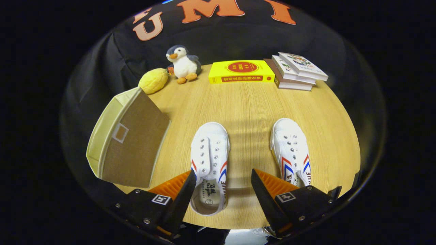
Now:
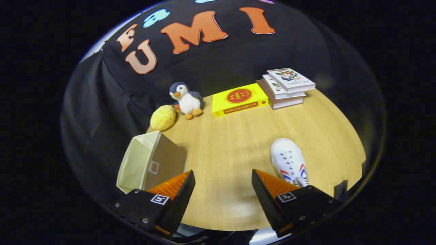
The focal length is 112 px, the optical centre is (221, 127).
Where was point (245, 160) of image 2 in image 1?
[238, 136]
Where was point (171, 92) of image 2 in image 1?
[167, 54]
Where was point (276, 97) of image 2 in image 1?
[284, 76]
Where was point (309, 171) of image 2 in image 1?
[311, 165]
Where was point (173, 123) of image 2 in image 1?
[162, 87]
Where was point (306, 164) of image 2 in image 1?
[310, 156]
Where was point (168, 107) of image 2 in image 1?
[161, 69]
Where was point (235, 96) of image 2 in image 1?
[237, 67]
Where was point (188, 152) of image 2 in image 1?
[172, 119]
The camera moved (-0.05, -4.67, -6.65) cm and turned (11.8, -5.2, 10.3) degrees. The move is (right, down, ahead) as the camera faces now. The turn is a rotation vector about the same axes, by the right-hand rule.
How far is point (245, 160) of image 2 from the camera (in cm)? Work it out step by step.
In image 1: (238, 136)
Lens distortion: too large to triangulate
Depth by eye ~ 32.0 cm
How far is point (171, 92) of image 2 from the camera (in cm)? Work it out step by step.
In image 1: (167, 54)
Lens distortion: too large to triangulate
Depth by eye ~ 49.4 cm
